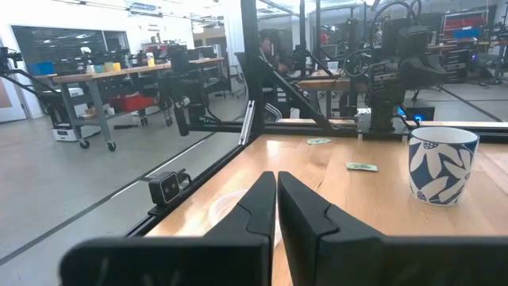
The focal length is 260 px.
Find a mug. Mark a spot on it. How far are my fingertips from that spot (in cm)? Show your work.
Where the fingertips would meet: at (278, 186), depth ≈ 10.9 cm
Mug: at (441, 166), depth ≈ 36.6 cm
Forward = object depth − fingertip depth = 36.6 − 10.9 = 25.7 cm
Right of the fingertips ≈ 26.1 cm
Down from the fingertips ≈ 1.5 cm
Total distance = √(forward² + right² + down²) = √(25.7² + 26.1² + 1.5²) = 36.7 cm
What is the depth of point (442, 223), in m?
0.36
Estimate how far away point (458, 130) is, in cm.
39.9
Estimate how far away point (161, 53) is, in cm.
453.9
